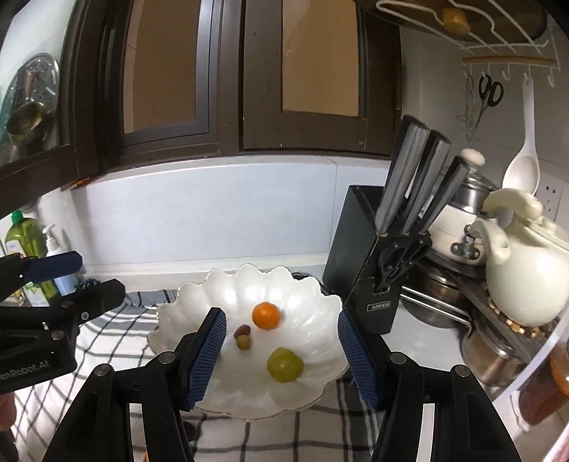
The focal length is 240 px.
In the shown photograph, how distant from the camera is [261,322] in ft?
1.153

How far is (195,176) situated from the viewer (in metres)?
0.392

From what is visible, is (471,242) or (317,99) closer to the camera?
(471,242)

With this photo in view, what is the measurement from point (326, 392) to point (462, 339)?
0.288 meters

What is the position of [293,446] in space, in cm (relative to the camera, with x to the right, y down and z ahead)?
(1.1, 24.9, 19.0)

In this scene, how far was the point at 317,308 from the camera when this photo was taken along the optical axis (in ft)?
1.192

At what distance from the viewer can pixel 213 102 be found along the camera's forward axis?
1.533 ft

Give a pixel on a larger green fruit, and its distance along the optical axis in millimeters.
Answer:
(285, 364), 261 millimeters

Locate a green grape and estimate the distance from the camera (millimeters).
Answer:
(244, 342), 320 millimeters

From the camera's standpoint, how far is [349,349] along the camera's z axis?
0.093 metres

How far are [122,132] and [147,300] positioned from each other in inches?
16.24

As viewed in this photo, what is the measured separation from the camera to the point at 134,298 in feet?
1.345

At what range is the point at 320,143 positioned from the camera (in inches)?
18.40

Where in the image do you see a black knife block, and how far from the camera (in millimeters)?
[375,260], 284 millimeters

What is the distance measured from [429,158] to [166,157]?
1.609ft

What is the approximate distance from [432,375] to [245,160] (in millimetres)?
426

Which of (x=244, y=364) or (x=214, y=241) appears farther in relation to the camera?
(x=214, y=241)

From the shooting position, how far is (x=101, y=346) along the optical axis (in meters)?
0.291

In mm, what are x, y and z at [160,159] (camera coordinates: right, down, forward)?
(-271, -162, 452)

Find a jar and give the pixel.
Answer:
(566, 371)

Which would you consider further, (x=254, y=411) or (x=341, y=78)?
(x=341, y=78)

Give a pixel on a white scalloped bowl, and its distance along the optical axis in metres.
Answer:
(187, 314), 0.351 metres

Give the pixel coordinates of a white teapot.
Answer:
[524,283]
